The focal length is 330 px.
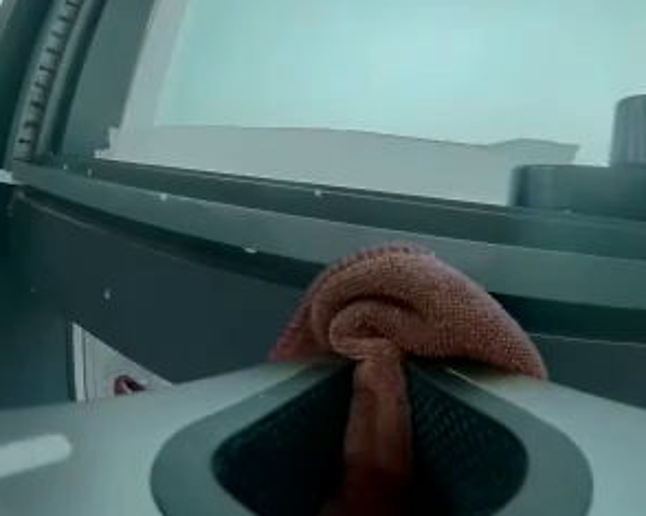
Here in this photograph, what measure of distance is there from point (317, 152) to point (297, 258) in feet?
0.335

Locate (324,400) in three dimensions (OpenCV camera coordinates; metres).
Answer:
(0.000, 0.039, 0.091)

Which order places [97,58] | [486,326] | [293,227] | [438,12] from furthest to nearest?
[97,58], [438,12], [293,227], [486,326]

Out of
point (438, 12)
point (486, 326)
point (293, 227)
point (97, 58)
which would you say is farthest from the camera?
point (97, 58)

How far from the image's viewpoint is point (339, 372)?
0.095 m

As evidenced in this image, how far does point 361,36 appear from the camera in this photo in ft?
0.588

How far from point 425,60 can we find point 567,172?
107 mm

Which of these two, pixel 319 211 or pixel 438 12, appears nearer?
pixel 319 211

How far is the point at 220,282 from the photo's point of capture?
144 millimetres

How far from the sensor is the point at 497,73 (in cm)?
14.8

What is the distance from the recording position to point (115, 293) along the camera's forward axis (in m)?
0.178

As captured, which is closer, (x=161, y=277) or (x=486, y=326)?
(x=486, y=326)

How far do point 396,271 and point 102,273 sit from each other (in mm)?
172

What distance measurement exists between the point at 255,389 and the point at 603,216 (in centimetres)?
13.7

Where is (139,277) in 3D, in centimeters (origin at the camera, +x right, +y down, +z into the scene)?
(-9.4, 1.2, 16.7)

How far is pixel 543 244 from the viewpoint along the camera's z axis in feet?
0.317

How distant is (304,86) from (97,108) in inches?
7.67

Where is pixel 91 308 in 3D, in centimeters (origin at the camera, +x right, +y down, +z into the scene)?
(-14.1, 3.4, 19.1)

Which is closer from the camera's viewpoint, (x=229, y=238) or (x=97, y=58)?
(x=229, y=238)

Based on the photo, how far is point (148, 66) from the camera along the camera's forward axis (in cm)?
26.1

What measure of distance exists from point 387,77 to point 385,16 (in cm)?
4.5

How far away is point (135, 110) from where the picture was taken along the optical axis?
267 millimetres

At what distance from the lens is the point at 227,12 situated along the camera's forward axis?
0.735ft
